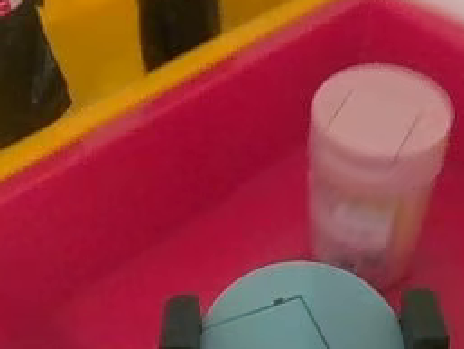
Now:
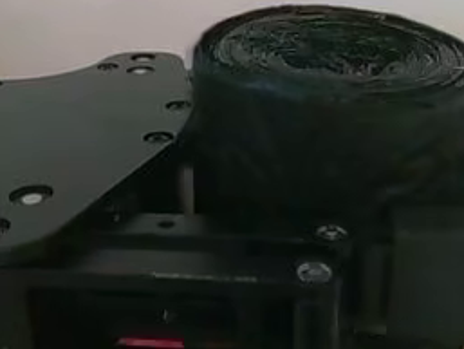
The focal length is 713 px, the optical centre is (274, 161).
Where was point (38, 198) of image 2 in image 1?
on the gripper
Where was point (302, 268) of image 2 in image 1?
on the gripper
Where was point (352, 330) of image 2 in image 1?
on the gripper
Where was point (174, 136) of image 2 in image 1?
on the gripper
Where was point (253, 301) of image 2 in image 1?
on the gripper
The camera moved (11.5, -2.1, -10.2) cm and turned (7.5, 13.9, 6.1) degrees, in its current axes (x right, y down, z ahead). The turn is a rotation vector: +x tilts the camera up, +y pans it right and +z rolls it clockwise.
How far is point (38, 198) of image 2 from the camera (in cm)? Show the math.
Match in image 1: it moves with the camera, so can't triangulate
Depth ≈ 10.9 cm
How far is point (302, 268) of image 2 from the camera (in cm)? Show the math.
Match in image 1: it moves with the camera, so can't triangulate
Depth ≈ 9.7 cm
